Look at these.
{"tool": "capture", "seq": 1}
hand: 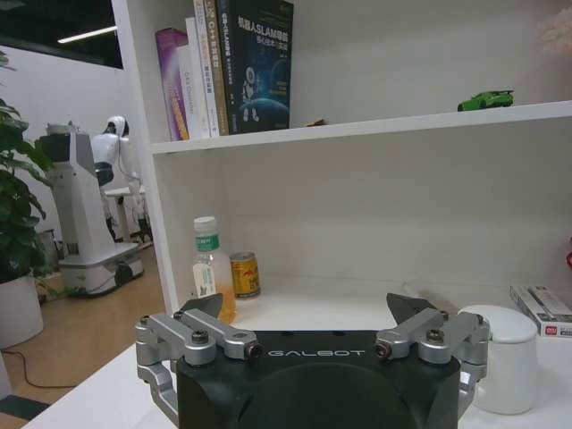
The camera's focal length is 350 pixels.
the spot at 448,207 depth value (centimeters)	70.4
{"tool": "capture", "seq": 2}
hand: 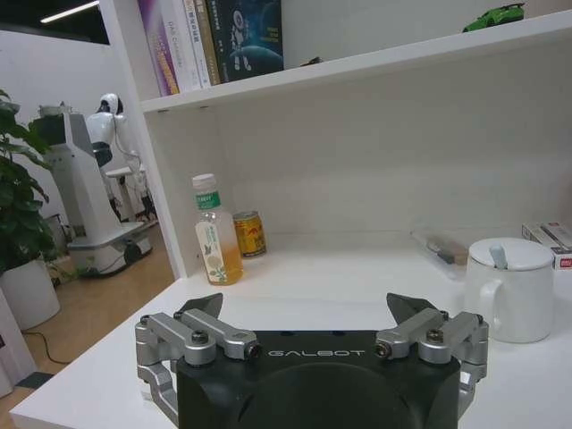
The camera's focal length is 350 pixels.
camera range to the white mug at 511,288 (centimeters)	37.3
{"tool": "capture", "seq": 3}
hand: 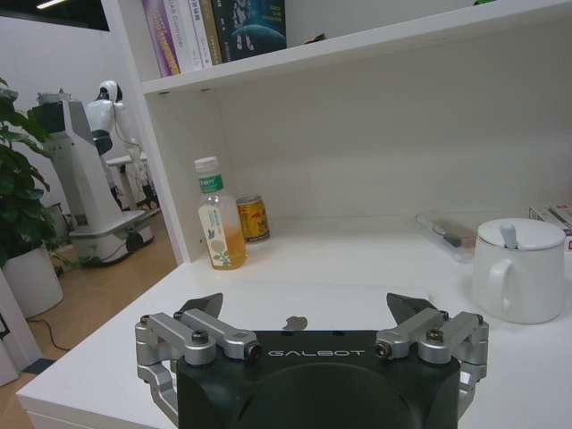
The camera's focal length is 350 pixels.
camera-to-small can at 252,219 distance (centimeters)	72.6
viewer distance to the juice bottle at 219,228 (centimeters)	61.5
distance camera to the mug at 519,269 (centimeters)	36.8
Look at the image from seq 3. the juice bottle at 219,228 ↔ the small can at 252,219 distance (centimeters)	12.1
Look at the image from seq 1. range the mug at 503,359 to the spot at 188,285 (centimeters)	57.0
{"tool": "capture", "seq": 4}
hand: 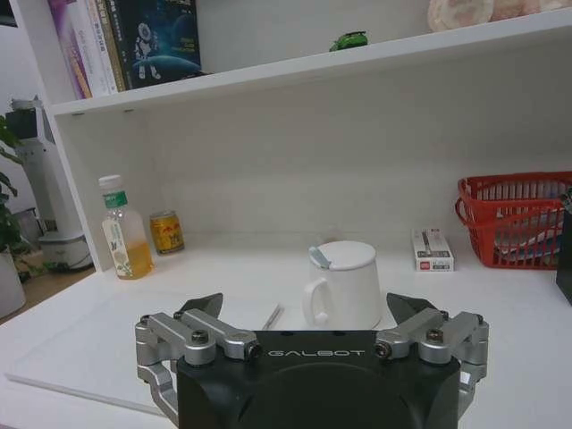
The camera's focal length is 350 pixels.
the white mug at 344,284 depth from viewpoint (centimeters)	41.9
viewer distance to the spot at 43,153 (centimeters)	256.3
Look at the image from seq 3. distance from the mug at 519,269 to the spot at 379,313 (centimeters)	16.0
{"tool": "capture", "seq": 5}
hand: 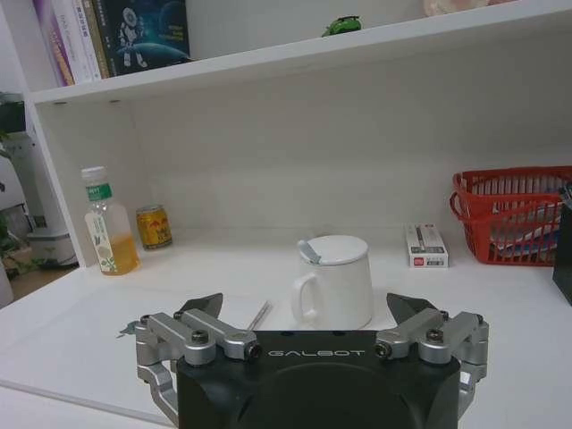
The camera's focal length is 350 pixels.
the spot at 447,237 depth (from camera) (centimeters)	65.4
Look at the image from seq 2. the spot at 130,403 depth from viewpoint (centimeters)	40.1
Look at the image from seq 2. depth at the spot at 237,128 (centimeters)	81.9
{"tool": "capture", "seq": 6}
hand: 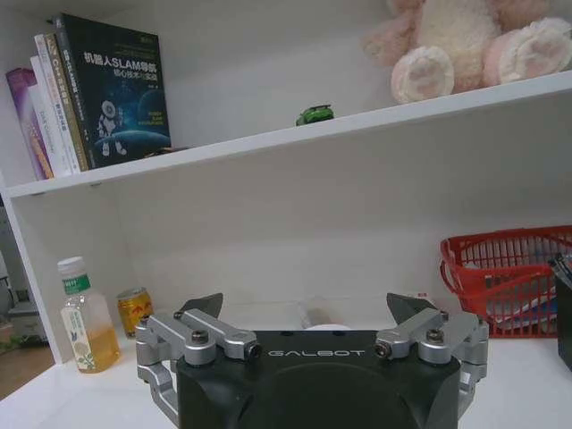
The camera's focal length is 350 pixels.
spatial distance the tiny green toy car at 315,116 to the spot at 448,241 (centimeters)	35.6
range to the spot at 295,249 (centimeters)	73.5
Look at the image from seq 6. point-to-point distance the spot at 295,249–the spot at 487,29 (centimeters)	48.4
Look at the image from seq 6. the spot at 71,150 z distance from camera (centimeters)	61.8
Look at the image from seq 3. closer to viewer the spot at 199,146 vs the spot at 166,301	spot at 166,301
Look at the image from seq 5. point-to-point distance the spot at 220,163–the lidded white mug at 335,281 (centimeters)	50.1
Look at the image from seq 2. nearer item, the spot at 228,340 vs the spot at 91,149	spot at 228,340
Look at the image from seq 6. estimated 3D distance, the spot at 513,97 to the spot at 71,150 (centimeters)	67.2
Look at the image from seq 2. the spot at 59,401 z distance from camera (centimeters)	42.2
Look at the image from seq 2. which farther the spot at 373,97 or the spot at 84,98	spot at 84,98
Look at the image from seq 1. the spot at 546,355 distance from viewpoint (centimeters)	49.2
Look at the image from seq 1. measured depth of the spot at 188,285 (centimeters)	73.7
